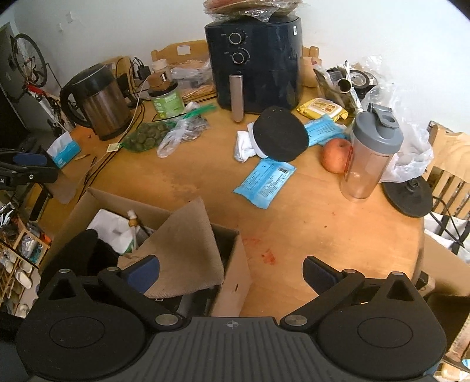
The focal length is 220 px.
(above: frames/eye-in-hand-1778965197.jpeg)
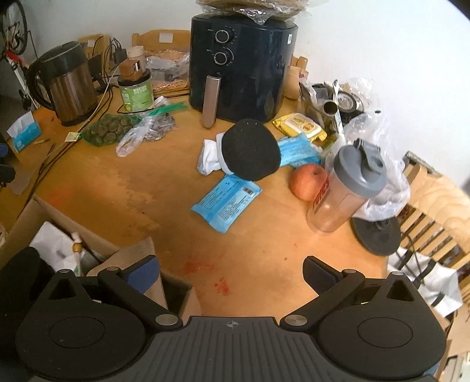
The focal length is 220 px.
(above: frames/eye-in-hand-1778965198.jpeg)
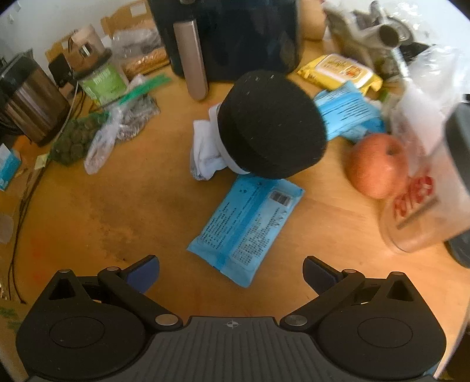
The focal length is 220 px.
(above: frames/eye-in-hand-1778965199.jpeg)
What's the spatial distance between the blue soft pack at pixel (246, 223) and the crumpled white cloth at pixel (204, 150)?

0.094 meters

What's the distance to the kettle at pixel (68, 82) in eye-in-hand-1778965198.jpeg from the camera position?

0.420 meters

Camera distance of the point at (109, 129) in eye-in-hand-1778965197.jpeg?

0.632 meters

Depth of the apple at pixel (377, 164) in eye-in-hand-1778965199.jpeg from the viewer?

0.189 meters

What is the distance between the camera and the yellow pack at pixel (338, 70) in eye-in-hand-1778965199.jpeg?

0.277 meters

